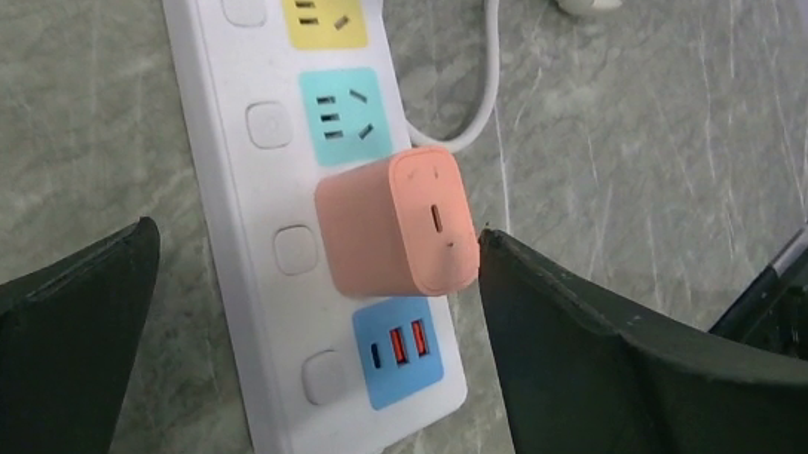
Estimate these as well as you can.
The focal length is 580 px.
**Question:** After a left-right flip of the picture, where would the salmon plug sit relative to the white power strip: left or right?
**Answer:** Left

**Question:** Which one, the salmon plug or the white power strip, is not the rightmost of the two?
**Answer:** The white power strip

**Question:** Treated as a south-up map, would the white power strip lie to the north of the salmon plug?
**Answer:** No

